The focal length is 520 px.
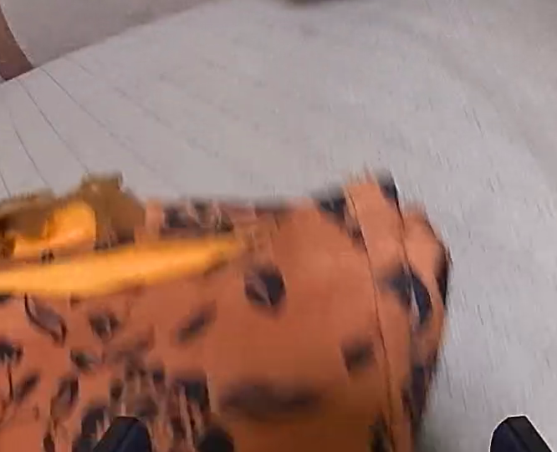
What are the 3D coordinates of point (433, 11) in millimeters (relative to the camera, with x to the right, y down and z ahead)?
(121, -174, 376)

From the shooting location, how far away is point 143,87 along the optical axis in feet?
1.425

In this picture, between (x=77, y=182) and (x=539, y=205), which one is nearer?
(x=539, y=205)

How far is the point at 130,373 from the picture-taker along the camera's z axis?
202 millimetres

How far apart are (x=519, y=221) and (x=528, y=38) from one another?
17.4 centimetres

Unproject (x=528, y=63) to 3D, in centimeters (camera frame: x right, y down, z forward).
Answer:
(16.1, -11.0, 29.9)

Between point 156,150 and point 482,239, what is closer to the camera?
point 482,239

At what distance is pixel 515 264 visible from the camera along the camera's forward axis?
209mm

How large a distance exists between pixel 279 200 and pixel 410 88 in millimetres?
116

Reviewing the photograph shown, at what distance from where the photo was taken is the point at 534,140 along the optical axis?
9.96 inches

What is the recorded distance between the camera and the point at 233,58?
414mm

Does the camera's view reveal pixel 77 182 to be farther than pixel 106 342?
Yes

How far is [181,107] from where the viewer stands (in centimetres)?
38.5

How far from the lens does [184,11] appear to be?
543 millimetres

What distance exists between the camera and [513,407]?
0.169 metres

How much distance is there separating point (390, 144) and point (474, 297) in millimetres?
110

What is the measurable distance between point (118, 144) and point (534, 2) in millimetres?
345
